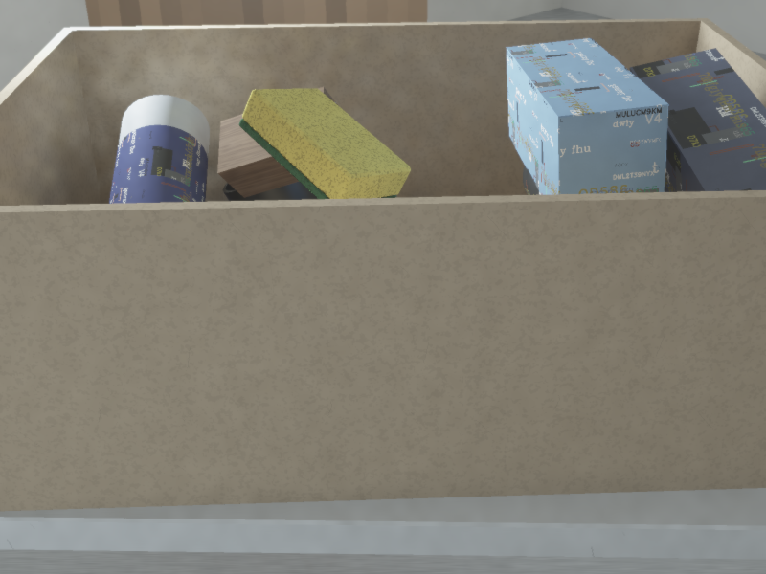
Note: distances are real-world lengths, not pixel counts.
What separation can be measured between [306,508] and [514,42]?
19.10 inches

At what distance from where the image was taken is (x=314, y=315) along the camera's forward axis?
1.825 feet

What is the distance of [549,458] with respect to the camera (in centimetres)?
61.9

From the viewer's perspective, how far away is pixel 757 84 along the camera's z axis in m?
0.752

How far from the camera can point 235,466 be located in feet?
2.008

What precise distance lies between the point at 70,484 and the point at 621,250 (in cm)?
38.4

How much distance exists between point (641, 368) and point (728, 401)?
0.066 meters

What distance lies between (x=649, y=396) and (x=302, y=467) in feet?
0.756

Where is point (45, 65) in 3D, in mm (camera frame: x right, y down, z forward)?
(-281, -184, 775)

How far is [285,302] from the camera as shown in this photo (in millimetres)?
551

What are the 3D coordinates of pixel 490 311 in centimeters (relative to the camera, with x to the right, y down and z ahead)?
(6.5, 1.5, 56.0)

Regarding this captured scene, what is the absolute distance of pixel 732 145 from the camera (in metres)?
0.620

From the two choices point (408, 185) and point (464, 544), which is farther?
point (408, 185)

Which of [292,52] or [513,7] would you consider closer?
[292,52]

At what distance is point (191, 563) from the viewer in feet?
4.950

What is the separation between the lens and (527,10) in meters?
4.584

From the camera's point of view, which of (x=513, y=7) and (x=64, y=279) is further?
(x=513, y=7)
